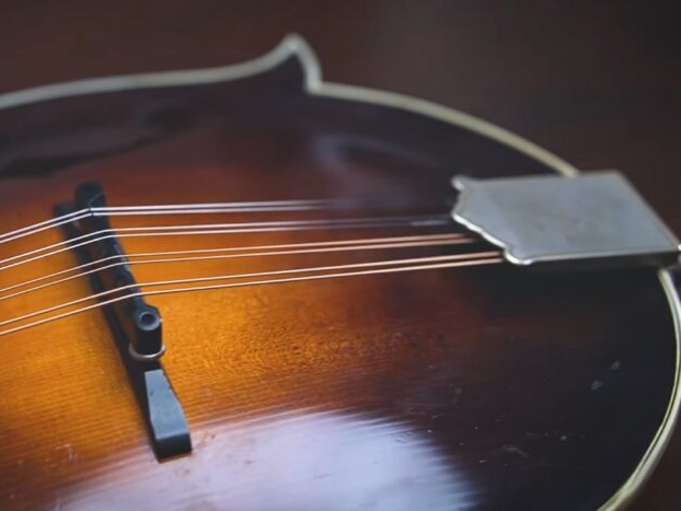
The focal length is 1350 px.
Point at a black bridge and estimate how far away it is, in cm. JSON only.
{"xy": [129, 321], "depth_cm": 44.8}
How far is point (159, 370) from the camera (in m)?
0.45
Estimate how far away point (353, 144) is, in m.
0.57
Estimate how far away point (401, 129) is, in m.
0.58
